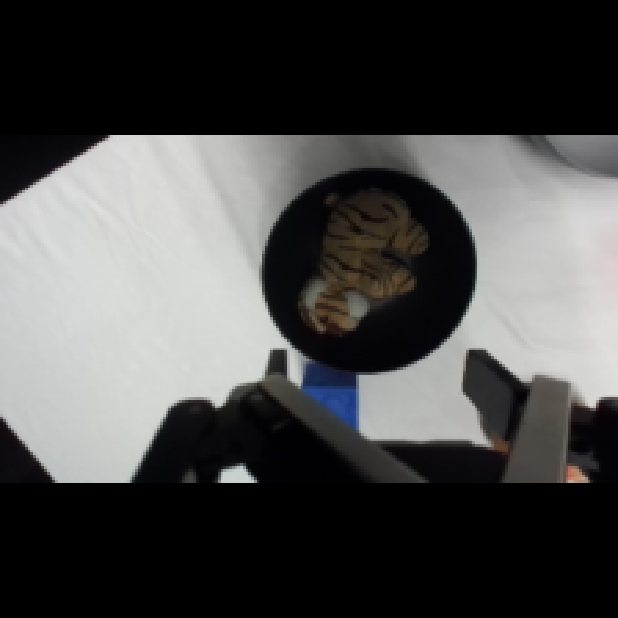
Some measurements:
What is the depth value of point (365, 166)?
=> 30.3 centimeters from the camera.
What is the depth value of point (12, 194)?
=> 34.1 centimeters from the camera.
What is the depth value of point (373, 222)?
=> 27.6 centimeters from the camera.
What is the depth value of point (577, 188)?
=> 29.3 centimeters from the camera.
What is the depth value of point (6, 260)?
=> 36.5 centimeters from the camera.
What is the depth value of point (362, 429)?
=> 39.5 centimeters from the camera.
